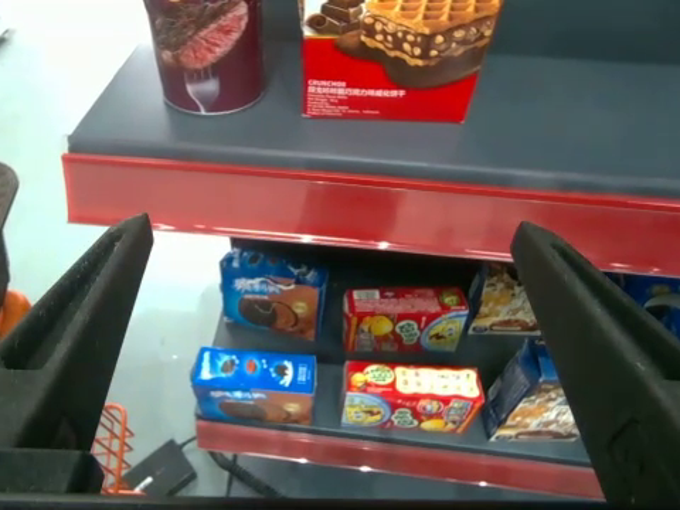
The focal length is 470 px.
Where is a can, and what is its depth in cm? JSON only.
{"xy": [207, 30], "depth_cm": 23.9}
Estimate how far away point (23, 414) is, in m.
0.07
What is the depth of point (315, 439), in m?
0.55
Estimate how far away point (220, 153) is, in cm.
25.3
